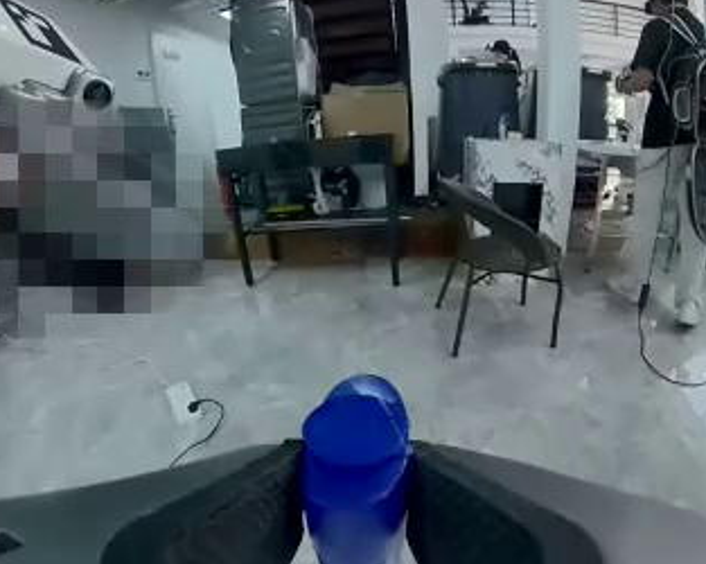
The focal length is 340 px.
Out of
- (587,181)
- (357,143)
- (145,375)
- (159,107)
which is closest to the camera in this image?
(145,375)

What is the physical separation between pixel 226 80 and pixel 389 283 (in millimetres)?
4282

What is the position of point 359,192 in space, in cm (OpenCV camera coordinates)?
(5.3, -68.9, 257.7)

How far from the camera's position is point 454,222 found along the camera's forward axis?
91.53 inches

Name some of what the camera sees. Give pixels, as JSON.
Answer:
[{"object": "blue cap", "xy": [357, 495]}]

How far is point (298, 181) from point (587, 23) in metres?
8.033

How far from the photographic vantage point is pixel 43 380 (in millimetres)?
1361

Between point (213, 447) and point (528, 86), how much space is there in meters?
3.003

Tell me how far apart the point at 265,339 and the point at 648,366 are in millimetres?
1731

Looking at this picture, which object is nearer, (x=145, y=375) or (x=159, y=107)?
(x=145, y=375)

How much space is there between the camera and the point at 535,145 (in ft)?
5.150

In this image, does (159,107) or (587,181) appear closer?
(587,181)

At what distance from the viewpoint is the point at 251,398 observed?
4.128ft

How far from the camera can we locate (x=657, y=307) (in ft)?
4.967

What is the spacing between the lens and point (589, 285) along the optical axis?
1821mm

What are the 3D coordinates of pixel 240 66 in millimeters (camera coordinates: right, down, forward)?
(-850, -1618, 2232)

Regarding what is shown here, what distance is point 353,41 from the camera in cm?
321.5

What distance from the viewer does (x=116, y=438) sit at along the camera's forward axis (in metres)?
1.063
